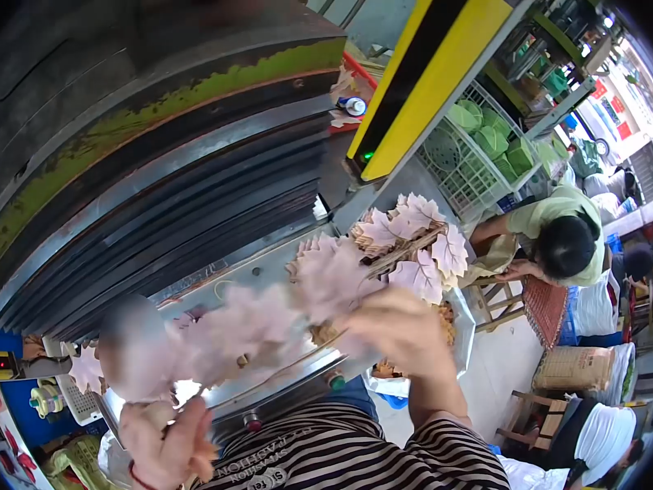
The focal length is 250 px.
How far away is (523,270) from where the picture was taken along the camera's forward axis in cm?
69.1

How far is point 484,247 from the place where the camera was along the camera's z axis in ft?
2.866

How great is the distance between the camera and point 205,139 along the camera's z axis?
15.5cm

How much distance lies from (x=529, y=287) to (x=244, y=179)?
0.958m

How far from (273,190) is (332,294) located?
127mm

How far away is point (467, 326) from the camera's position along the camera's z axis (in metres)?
0.742

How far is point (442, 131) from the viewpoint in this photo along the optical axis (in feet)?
1.996

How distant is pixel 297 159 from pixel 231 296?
15.0cm

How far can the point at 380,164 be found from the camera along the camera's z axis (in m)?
0.181

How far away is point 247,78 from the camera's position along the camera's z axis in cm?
12.8

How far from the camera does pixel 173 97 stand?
0.355ft

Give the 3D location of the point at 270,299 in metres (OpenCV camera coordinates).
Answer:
(-0.055, 0.053, 0.236)

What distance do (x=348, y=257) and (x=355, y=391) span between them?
323mm

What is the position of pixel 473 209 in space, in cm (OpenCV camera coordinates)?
(45.1, -11.0, 67.1)

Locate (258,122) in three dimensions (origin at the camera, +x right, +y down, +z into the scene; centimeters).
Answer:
(-5.1, -9.4, 17.0)

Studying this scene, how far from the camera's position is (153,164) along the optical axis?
141 mm
